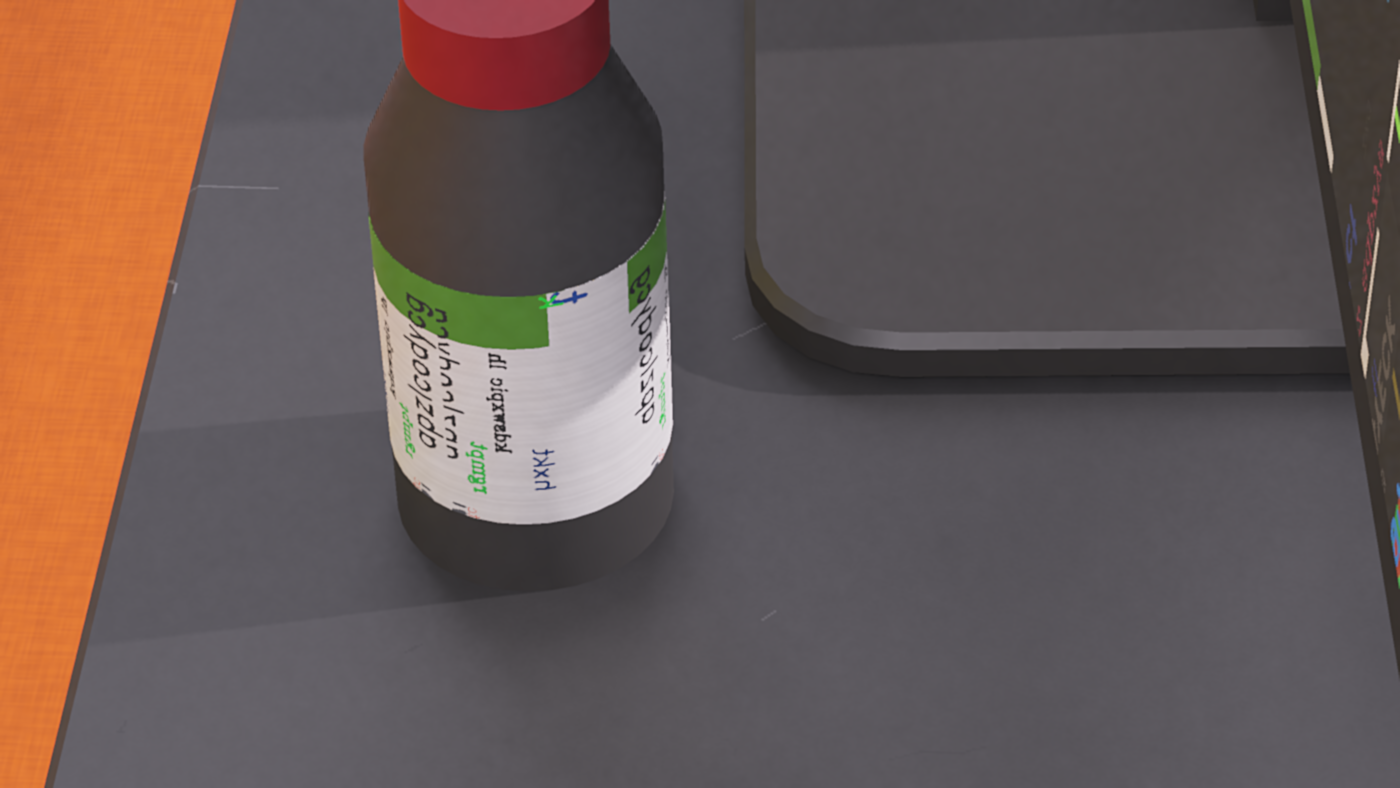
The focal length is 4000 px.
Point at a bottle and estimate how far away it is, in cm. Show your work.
Location: (522, 292)
Edge pixels: (377, 298), (667, 289)
Size in the image = √((667 - 377)² + (298 - 289)²) = 290 px
Real size ≈ 4.3 cm
Distance = focal length · real size / size in the image = 4000 · 4.3 / 290 = 59.3 cm
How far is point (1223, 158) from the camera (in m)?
0.681
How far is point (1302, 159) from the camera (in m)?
0.680
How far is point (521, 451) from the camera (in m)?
0.602
